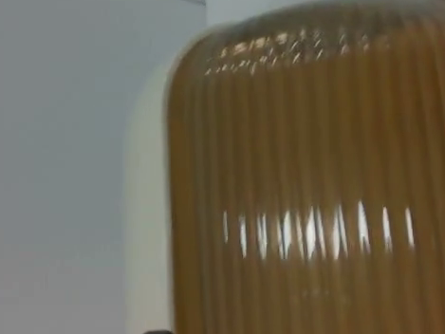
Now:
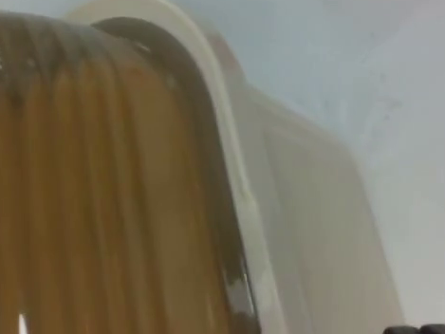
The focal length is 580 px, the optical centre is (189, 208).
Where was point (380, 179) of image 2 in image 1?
out of view
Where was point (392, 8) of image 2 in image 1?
out of view
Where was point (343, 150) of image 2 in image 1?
out of view
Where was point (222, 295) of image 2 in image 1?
out of view
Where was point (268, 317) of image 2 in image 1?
out of view
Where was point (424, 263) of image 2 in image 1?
out of view
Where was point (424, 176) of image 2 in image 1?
out of view
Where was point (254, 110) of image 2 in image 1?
out of view
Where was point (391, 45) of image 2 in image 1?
out of view
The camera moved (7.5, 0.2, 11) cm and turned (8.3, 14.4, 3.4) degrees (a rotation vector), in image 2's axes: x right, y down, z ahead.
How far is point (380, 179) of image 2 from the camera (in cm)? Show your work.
Same point in image 1: out of view, so can't triangulate
Estimated depth ≈ 28.1 cm
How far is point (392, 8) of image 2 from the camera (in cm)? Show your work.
Same point in image 1: out of view, so can't triangulate
Estimated depth ≈ 28.6 cm
